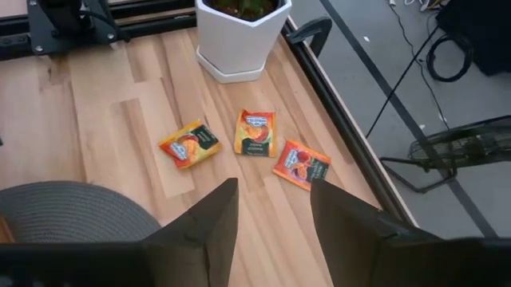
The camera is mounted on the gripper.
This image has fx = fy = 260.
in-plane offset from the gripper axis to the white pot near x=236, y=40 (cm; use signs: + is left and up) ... (+3.4, +6.6)
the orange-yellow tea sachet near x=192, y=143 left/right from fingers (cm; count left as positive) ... +10.1
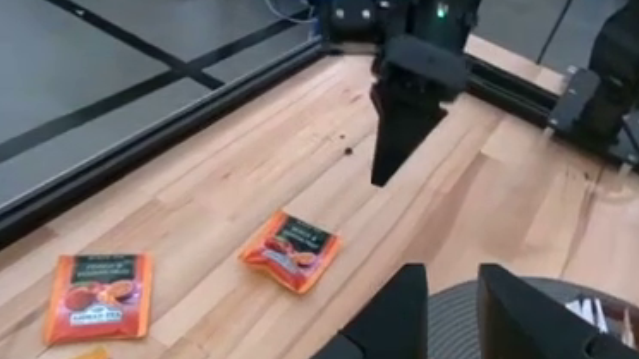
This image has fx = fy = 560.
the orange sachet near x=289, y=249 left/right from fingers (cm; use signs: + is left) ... +11.0
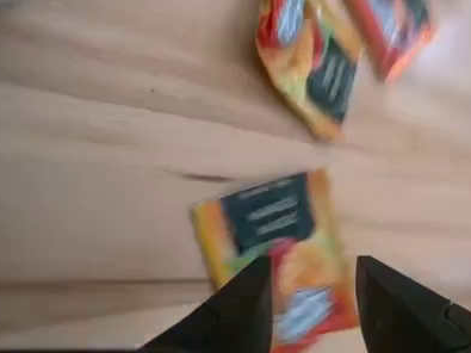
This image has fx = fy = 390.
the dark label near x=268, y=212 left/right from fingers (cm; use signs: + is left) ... +1.5
